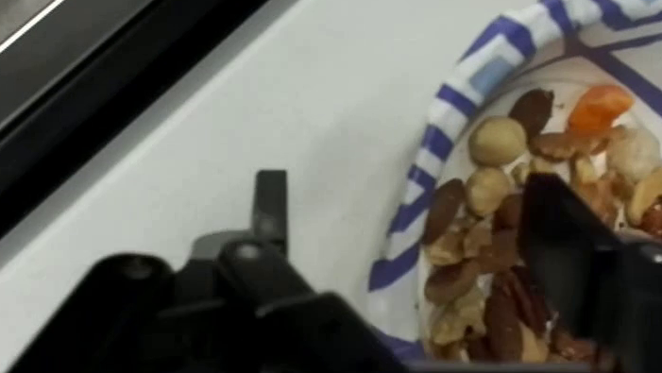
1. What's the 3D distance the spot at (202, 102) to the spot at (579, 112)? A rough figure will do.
11 centimeters
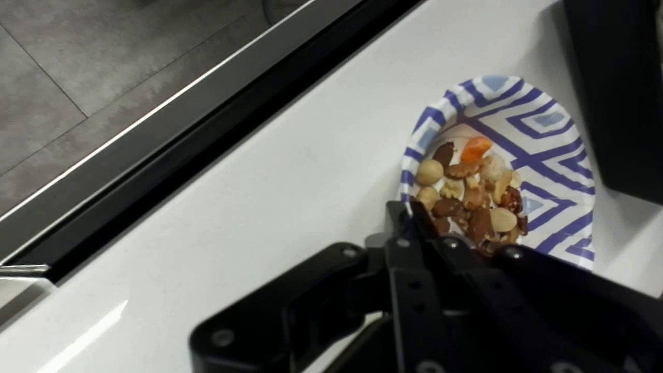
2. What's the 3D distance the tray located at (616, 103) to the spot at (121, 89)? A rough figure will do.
99 centimeters
